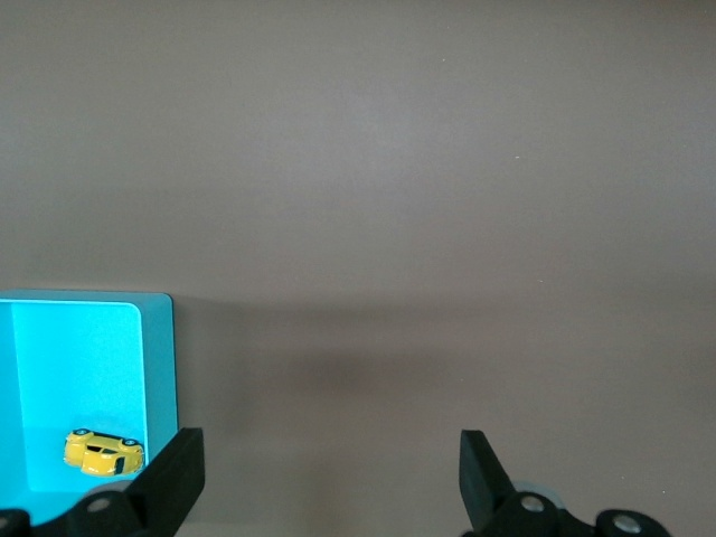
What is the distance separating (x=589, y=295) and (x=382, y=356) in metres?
0.290

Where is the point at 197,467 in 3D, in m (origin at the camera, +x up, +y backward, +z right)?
(-0.065, -0.145, -0.055)

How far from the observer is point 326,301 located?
583mm

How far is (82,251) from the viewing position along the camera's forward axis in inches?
22.65

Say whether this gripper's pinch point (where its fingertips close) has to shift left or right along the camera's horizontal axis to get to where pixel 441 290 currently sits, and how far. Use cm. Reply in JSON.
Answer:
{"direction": "right", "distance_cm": 11.7}

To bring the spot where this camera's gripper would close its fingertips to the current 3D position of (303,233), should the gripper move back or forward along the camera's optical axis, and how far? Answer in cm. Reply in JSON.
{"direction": "forward", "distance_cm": 40.4}

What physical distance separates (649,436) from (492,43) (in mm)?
577

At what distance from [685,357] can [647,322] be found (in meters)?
0.076

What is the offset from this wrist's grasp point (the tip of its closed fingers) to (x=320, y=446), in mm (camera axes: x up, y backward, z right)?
(-186, -454, -48)

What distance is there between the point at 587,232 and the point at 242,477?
59.0 centimetres

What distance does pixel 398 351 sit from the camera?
1.948 feet

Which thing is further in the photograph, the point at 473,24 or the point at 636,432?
the point at 636,432

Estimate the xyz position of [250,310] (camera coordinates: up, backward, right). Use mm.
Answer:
(-50, -586, -151)

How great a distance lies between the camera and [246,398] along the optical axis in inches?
23.92

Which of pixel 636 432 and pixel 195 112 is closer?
pixel 195 112

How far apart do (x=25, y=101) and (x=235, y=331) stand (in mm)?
394

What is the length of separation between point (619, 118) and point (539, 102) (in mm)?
103

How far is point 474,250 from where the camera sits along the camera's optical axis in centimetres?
57.0

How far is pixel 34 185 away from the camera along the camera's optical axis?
0.562m

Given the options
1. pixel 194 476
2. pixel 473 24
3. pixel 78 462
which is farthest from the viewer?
pixel 78 462

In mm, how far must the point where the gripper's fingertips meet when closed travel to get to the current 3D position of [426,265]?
427

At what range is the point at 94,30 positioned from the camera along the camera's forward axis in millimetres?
530

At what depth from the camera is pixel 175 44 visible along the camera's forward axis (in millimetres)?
532

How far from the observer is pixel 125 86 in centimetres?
54.1

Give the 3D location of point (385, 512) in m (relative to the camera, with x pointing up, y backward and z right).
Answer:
(-0.353, -0.635, 0.035)

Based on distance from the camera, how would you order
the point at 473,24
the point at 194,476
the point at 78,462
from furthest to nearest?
the point at 78,462 → the point at 473,24 → the point at 194,476

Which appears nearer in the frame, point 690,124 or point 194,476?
point 194,476
